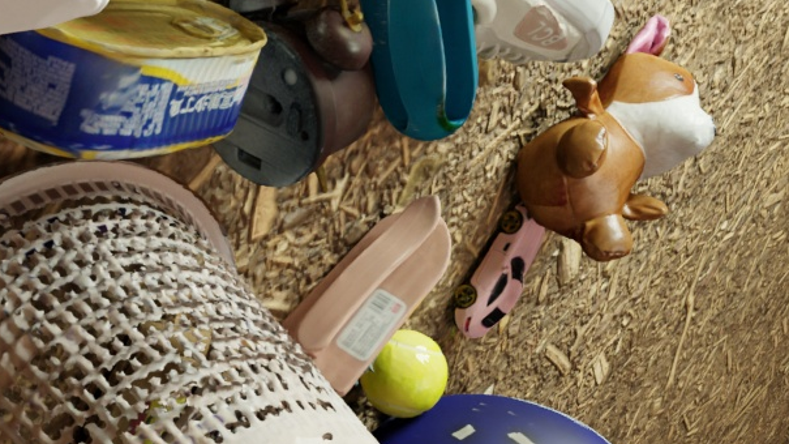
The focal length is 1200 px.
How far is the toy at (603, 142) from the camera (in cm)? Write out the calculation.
Edge pixels: (657, 48), (542, 226)
Real size parallel to the image plane ≈ 17.0 cm
Apparent size = sqrt((657 - 542)^2 + (226 - 48)^2) = 212 px
Distance = focal length * real size / apparent size = 1200 * 17.0 / 212 = 96.2 cm
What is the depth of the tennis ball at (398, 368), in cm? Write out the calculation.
Edge pixels: (436, 341), (382, 413)
Real size parallel to the image plane ≈ 6.7 cm
Apparent size = sqrt((436 - 382)^2 + (413 - 341)^2) = 90 px
Distance = focal length * real size / apparent size = 1200 * 6.7 / 90 = 89.3 cm
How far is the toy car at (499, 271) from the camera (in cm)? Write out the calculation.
Edge pixels: (533, 219), (463, 335)
Real size parallel to the image plane ≈ 11.1 cm
Apparent size = sqrt((533 - 463)^2 + (335 - 219)^2) = 135 px
Distance = focal length * real size / apparent size = 1200 * 11.1 / 135 = 98.7 cm
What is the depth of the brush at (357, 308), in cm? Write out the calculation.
Edge pixels: (441, 205), (303, 350)
Real size parallel to the image plane ≈ 13.3 cm
Apparent size = sqrt((441 - 303)^2 + (350 - 205)^2) = 200 px
Distance = focal length * real size / apparent size = 1200 * 13.3 / 200 = 79.8 cm
